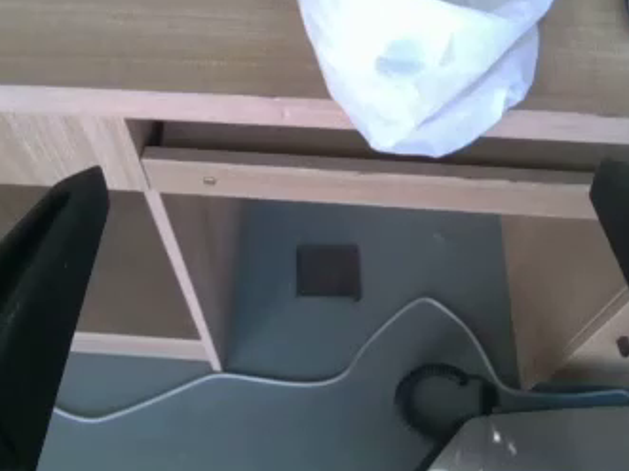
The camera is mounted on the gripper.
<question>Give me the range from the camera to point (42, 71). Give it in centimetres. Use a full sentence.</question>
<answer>The camera sees point (42, 71) at a depth of 42.5 cm.</answer>
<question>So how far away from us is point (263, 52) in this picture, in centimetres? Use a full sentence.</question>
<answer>The distance from the camera to point (263, 52) is 44.1 cm.</answer>
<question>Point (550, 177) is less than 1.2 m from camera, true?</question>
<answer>yep</answer>
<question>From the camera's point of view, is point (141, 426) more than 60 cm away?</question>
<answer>yep</answer>
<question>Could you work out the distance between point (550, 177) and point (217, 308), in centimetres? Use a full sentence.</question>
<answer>A string stretched from point (550, 177) to point (217, 308) would measure 55.4 cm.</answer>
